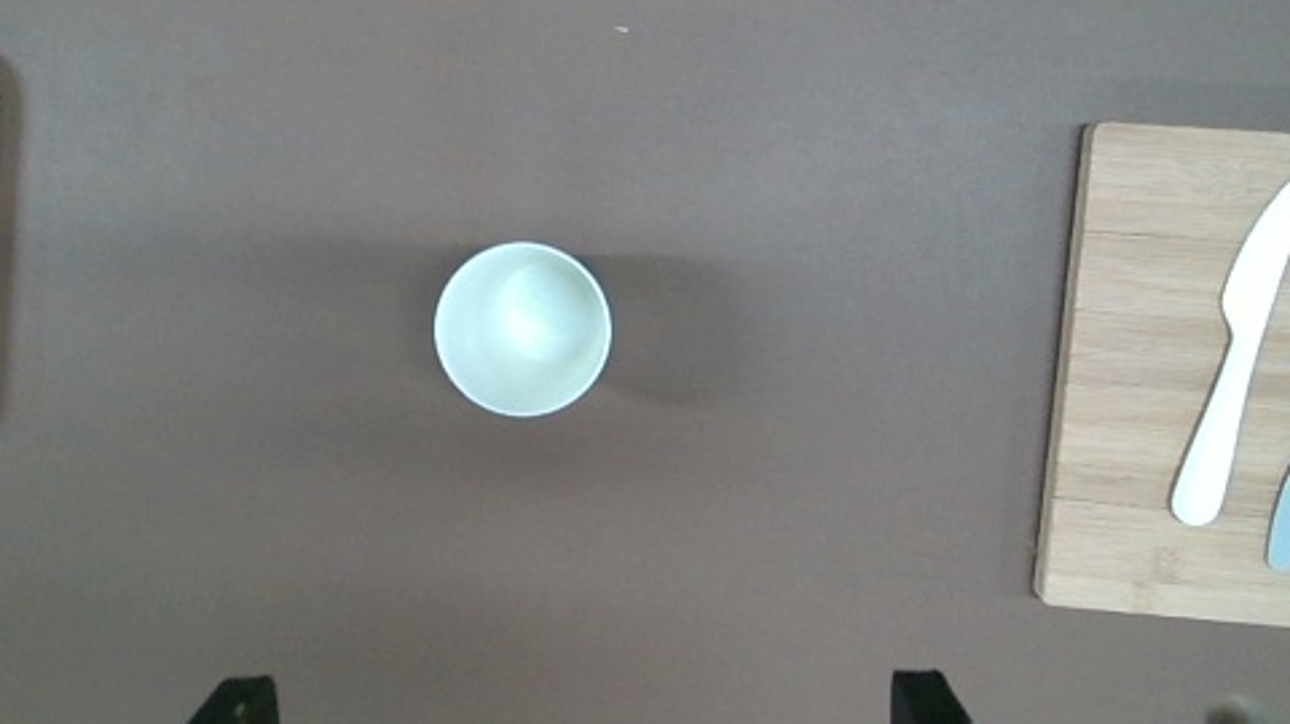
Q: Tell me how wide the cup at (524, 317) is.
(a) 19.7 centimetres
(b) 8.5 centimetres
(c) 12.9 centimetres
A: b
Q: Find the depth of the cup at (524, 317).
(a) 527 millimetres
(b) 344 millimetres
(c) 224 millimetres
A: a
